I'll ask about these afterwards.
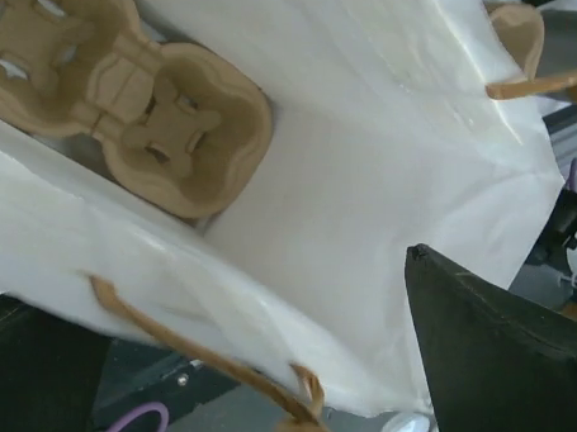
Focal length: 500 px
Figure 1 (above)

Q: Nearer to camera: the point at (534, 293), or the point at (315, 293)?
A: It's the point at (315, 293).
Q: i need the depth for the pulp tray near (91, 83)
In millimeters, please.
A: The pulp tray near (91, 83) sits about 303mm away.
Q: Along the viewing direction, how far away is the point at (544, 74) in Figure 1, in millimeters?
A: 567mm from the camera.
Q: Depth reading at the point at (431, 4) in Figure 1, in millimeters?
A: Depth: 192mm.
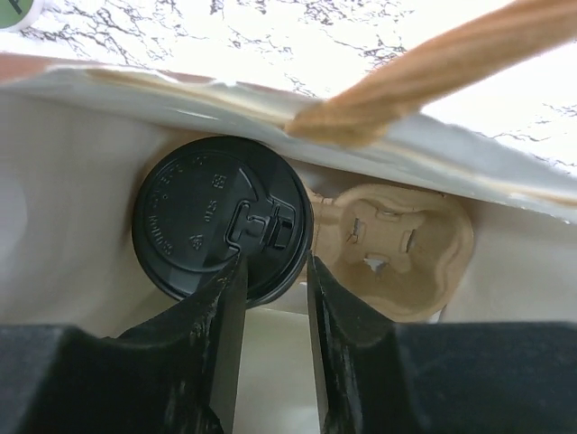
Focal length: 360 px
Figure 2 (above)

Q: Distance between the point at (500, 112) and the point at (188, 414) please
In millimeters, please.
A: It's about 330mm.
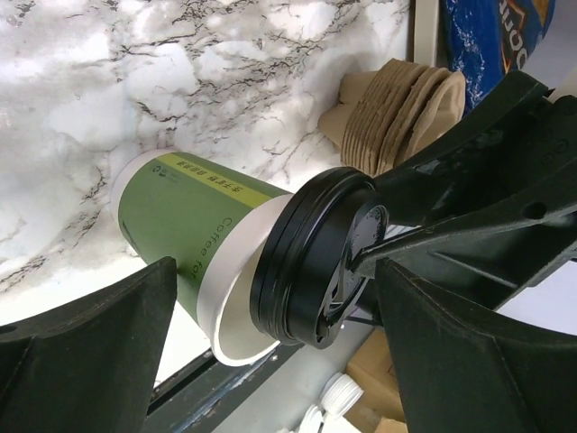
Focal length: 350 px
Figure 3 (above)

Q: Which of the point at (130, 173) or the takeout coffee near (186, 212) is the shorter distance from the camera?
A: The takeout coffee near (186, 212) is nearer the lens.
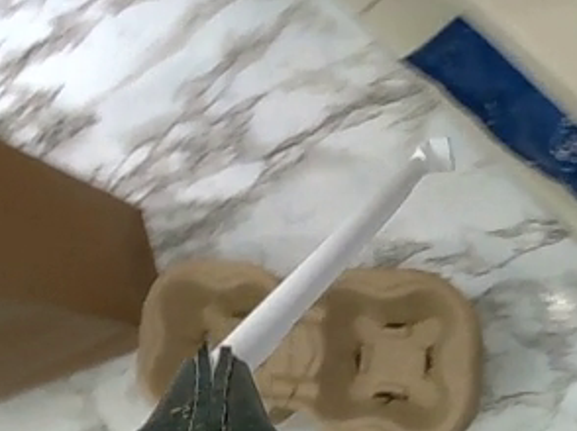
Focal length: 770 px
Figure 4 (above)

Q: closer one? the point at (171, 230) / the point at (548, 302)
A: The point at (548, 302) is nearer.
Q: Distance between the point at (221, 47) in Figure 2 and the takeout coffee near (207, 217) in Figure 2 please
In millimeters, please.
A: approx 185mm
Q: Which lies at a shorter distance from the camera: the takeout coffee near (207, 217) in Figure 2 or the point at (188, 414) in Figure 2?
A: The point at (188, 414) in Figure 2 is the nearer one.
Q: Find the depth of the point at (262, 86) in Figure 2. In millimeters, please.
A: Roughly 296mm.
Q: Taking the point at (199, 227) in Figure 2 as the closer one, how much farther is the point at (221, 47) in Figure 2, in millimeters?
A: Looks like 119mm.
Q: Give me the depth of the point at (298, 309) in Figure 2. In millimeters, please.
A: That's 322mm.
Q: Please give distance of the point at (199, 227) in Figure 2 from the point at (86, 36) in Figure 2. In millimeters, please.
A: Looks like 231mm.
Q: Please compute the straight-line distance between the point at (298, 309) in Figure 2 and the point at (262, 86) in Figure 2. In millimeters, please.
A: That's roughly 197mm.
